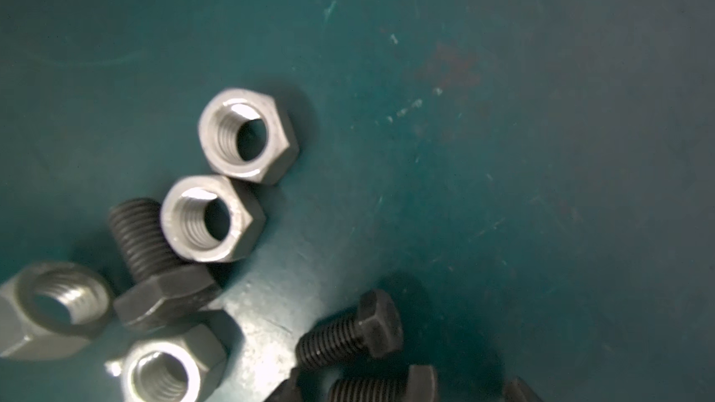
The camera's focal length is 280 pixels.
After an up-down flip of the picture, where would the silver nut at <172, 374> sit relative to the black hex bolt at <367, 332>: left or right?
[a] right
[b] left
[b]
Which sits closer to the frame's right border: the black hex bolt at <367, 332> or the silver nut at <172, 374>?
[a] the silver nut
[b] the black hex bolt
[b]
